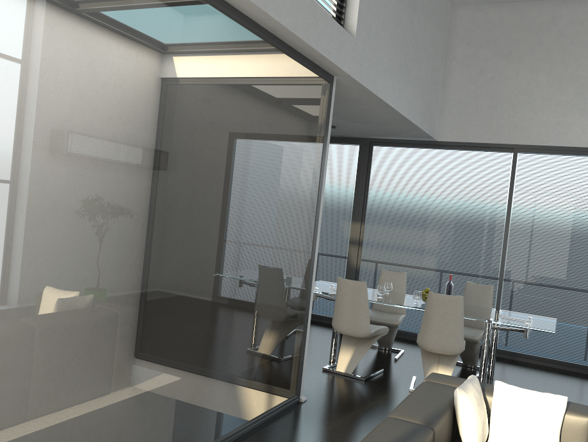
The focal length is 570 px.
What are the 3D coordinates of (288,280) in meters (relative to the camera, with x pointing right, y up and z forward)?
(-0.04, -0.45, 4.30)

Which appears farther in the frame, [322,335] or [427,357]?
[322,335]

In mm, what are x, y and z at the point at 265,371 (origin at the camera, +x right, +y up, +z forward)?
(-207, -1092, 4119)

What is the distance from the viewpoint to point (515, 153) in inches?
282

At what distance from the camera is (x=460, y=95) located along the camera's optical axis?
7.47m

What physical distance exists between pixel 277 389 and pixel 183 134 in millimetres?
2226

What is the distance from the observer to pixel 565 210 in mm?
6881

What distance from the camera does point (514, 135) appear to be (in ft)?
23.5

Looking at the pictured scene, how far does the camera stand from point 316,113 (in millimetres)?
4449

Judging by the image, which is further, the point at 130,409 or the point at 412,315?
the point at 412,315

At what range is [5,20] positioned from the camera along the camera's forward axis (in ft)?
6.69

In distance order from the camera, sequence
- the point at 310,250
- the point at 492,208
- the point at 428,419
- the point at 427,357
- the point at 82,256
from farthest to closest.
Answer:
the point at 492,208 → the point at 427,357 → the point at 310,250 → the point at 428,419 → the point at 82,256

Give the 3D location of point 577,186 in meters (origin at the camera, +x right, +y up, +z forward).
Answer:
(3.43, 0.42, 6.83)

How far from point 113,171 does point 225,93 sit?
0.98 meters

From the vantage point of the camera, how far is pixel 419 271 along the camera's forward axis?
763 cm

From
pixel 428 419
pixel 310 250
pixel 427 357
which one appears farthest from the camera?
pixel 427 357

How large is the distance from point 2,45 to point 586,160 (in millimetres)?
6579

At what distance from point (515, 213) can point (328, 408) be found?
154 inches

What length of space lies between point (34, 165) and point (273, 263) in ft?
6.92

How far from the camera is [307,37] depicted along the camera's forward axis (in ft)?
12.6

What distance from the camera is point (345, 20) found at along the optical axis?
4640 mm

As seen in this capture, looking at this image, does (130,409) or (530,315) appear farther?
(530,315)

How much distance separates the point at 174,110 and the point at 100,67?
0.52 metres
